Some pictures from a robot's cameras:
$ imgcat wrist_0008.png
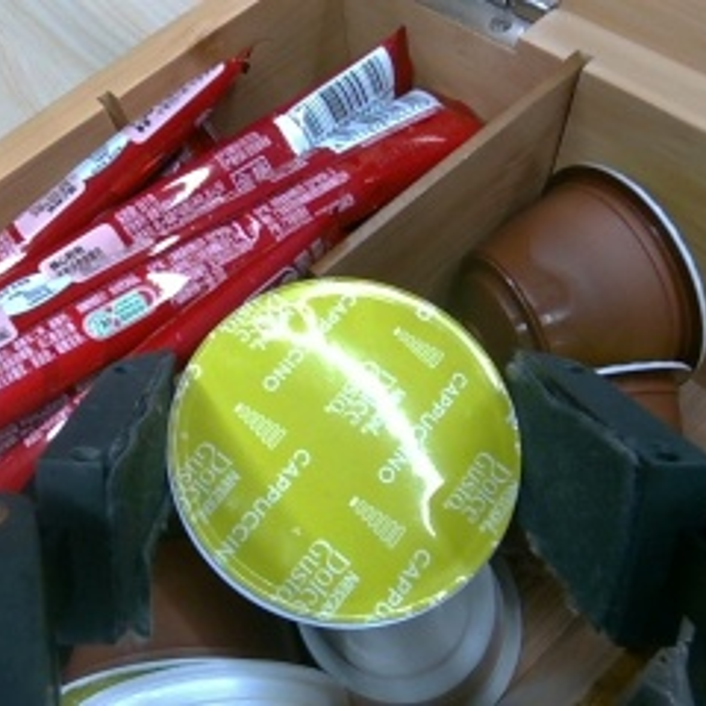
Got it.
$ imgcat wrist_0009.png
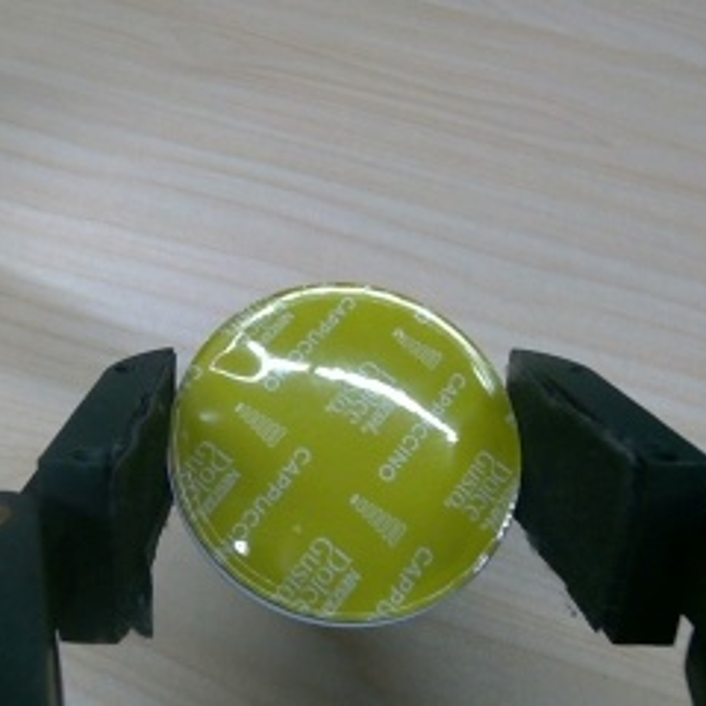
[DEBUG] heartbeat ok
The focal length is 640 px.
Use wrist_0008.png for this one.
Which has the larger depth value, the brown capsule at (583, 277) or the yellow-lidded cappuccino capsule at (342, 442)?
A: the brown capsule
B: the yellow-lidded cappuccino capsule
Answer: A
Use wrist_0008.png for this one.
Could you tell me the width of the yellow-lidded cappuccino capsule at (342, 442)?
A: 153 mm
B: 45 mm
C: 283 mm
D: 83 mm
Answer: B
